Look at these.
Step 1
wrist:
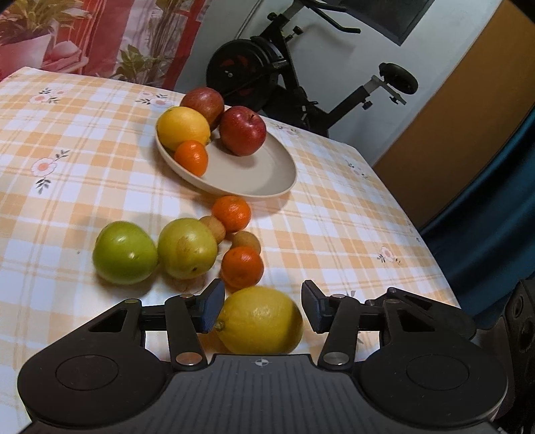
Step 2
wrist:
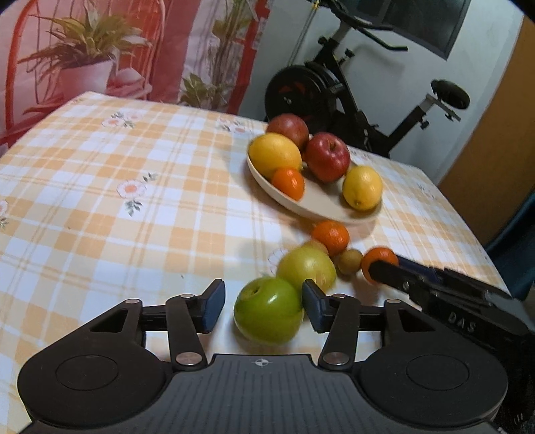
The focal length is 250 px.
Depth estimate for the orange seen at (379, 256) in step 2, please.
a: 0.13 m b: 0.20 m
b
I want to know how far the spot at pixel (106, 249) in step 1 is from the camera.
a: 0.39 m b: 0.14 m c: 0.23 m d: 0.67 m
b
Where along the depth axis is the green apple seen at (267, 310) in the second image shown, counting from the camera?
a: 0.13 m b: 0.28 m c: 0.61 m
a
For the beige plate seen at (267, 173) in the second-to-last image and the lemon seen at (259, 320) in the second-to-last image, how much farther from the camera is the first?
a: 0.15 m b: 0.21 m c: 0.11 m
b
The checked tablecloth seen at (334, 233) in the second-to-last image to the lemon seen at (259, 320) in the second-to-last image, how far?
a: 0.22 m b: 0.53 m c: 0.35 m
a
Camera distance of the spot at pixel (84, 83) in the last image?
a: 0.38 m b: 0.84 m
a
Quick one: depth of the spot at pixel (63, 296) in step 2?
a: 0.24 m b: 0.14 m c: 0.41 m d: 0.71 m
b
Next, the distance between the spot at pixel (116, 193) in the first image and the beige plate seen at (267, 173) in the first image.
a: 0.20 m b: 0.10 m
a
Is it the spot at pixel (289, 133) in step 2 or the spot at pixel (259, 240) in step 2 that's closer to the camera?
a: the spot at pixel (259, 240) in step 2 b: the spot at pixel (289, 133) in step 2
a
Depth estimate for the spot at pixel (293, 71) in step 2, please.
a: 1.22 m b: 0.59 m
a
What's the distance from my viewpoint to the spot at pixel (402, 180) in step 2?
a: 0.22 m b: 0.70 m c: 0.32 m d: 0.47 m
d
